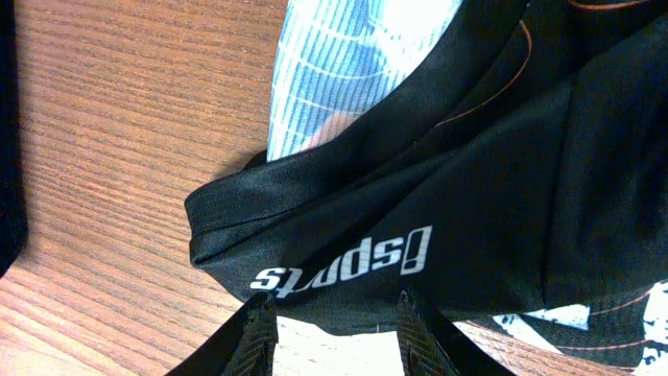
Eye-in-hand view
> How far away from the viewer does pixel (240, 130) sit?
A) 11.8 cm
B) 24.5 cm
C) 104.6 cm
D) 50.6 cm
A
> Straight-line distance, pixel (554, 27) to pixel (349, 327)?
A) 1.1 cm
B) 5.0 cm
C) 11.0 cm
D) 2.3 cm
C
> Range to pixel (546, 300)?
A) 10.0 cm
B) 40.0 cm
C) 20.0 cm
A
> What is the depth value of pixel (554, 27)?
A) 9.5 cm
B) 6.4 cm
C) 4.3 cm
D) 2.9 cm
A
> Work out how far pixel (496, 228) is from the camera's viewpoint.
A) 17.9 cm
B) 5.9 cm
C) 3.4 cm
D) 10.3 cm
D
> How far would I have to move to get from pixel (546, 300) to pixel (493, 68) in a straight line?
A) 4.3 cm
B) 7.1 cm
B
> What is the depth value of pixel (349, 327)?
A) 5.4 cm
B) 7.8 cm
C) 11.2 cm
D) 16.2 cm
C
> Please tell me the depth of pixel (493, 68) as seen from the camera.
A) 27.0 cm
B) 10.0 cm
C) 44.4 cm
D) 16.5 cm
B
